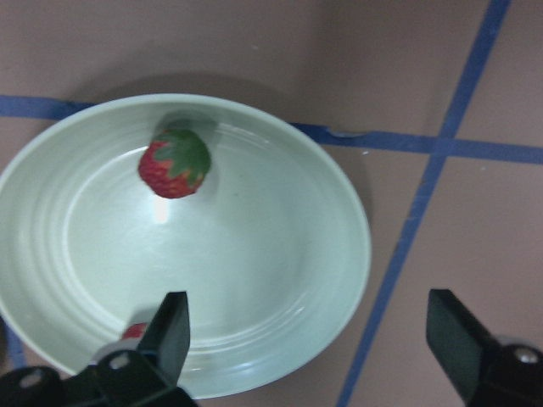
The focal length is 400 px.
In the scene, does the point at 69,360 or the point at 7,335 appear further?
the point at 7,335

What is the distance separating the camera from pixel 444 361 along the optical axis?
0.129 m

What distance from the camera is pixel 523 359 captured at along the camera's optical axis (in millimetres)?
96

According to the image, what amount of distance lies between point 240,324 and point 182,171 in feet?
0.407

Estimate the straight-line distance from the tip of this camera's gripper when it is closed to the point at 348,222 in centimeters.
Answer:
6.9

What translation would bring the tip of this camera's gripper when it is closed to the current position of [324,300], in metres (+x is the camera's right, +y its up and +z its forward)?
(0.017, -0.022, 0.087)

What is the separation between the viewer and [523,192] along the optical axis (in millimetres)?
233

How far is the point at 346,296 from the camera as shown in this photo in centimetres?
23.8

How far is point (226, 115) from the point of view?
178 mm

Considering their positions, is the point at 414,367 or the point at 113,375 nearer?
the point at 113,375

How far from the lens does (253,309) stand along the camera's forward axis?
0.254m

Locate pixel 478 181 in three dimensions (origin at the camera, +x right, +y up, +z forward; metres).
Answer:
(0.114, 0.012, 0.226)

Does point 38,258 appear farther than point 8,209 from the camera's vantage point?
Yes

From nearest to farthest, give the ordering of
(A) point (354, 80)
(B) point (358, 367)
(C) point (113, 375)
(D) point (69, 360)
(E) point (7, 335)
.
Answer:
(C) point (113, 375) < (A) point (354, 80) < (D) point (69, 360) < (E) point (7, 335) < (B) point (358, 367)

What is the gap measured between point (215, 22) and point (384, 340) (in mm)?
240

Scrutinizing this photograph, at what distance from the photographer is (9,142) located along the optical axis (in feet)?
0.638

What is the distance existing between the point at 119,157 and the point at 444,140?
0.166 m

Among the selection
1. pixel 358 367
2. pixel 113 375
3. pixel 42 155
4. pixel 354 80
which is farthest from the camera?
pixel 358 367

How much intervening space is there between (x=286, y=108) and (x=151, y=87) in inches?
2.53

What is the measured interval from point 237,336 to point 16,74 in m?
0.192

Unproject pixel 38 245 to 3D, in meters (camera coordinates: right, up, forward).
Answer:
(-0.123, -0.022, 0.203)

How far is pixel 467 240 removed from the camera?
0.248 meters

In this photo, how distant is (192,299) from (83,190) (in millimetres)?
93

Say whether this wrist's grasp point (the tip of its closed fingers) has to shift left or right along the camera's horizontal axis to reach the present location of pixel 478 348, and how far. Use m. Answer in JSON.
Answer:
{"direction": "right", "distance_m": 0.042}

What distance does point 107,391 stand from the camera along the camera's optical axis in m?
0.087

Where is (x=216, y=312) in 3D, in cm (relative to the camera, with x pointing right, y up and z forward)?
(-3.9, -7.0, 25.2)

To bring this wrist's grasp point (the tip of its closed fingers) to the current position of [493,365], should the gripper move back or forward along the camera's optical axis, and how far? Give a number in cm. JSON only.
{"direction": "back", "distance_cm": 6.0}
